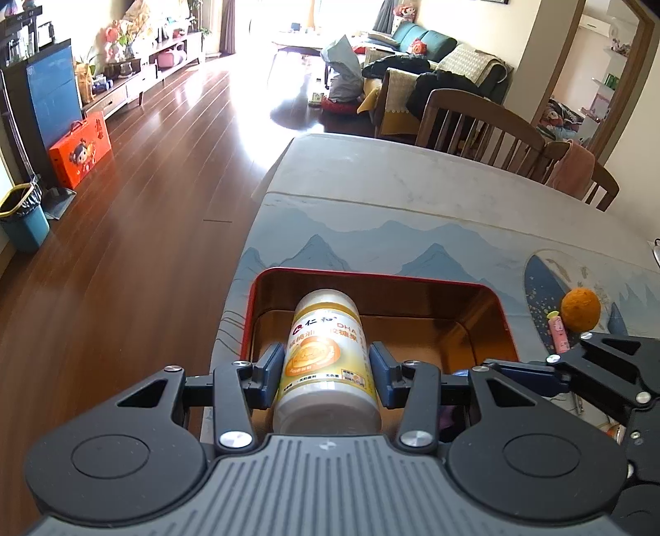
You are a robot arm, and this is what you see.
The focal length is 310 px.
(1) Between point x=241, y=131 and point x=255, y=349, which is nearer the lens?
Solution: Point x=255, y=349
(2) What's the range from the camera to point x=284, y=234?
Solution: About 12 inches
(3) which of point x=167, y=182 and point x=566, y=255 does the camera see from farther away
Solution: Point x=167, y=182
